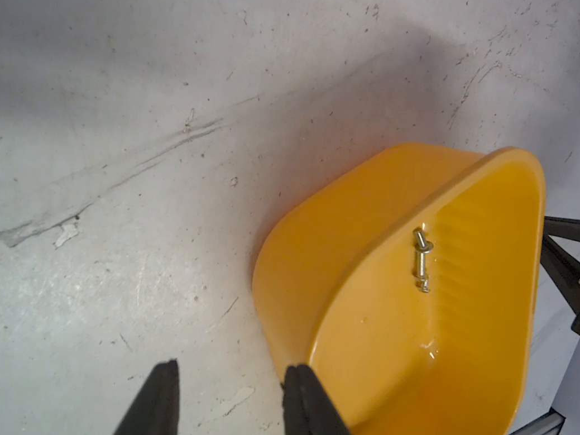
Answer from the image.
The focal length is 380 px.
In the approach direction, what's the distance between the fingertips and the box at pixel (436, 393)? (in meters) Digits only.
0.13
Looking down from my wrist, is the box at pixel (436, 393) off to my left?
no
